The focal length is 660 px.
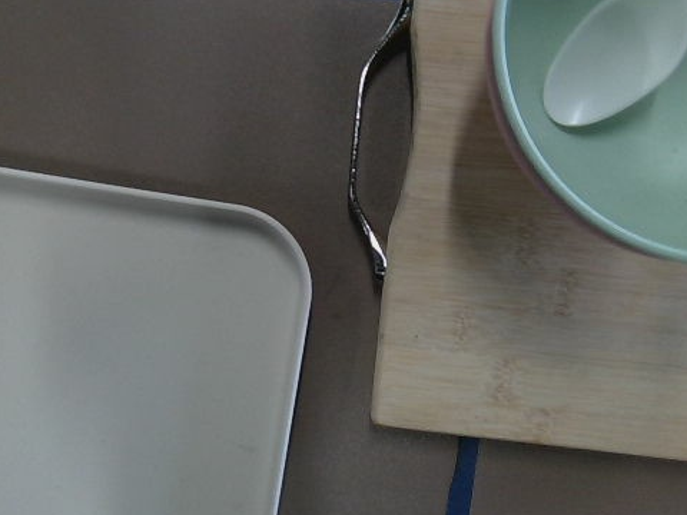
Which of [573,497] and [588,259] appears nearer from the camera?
[588,259]

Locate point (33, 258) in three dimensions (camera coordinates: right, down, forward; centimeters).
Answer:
(-13.5, 0.0, 28.7)

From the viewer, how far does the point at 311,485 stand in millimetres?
289

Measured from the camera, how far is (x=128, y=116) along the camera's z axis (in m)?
0.282

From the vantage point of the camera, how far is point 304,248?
0.927 feet

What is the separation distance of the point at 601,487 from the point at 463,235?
12.6 cm

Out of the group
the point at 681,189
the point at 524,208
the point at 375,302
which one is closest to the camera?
the point at 681,189

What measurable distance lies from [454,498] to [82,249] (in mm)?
195

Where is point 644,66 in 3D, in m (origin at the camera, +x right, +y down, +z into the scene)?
(0.100, -0.064, 0.222)

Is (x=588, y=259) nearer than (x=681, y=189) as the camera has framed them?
No

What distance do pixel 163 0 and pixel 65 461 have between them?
0.675 feet

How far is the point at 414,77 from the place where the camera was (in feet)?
0.874

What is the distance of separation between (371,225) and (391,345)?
5.1cm

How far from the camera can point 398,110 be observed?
277mm

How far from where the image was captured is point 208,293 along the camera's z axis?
0.936 ft

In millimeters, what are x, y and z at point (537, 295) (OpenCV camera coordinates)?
(77, 15, 263)

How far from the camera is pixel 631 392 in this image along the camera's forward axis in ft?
0.868

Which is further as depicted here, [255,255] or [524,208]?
[255,255]

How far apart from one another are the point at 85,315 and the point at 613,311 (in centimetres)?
22.2

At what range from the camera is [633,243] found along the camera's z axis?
19.0 centimetres

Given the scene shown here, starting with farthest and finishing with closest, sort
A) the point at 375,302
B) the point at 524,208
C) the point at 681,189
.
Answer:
the point at 375,302, the point at 524,208, the point at 681,189

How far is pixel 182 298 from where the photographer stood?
0.938 feet

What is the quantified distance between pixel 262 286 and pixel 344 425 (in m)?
0.070
